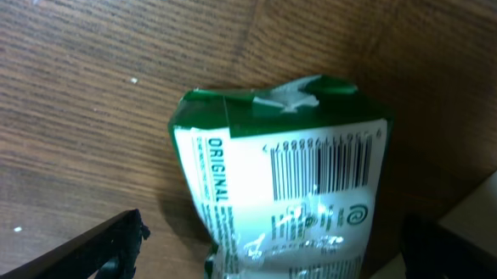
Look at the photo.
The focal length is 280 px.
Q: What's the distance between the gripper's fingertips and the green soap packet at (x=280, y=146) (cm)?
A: Approximately 4.3 cm.
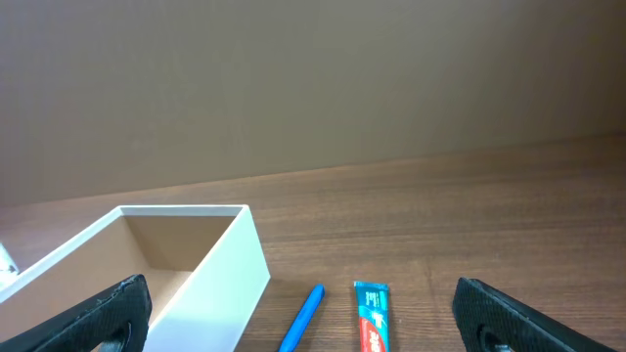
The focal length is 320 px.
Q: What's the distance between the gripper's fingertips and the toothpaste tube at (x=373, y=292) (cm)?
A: Approximately 24.6 cm.
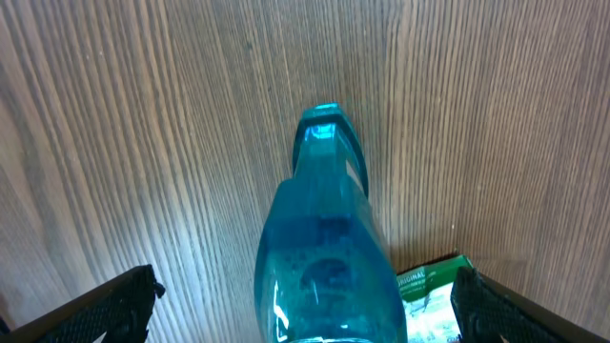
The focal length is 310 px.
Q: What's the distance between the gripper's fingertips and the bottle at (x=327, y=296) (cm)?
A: Approximately 3.1 cm.
